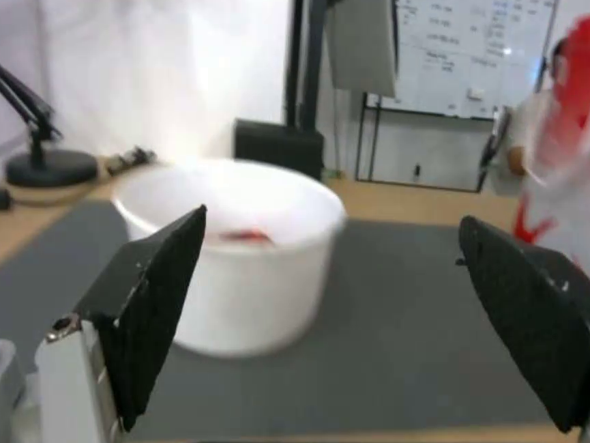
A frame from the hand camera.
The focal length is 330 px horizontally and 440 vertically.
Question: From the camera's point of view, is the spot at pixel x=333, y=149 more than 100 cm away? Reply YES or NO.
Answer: YES

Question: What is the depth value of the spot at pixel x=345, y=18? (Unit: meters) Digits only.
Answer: 1.876

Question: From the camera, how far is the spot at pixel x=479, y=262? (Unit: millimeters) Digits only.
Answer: 111

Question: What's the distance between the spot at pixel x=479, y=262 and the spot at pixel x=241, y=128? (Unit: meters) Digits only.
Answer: 0.641

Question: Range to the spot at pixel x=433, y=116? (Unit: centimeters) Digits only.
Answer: 300.8

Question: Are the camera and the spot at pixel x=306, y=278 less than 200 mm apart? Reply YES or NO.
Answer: NO

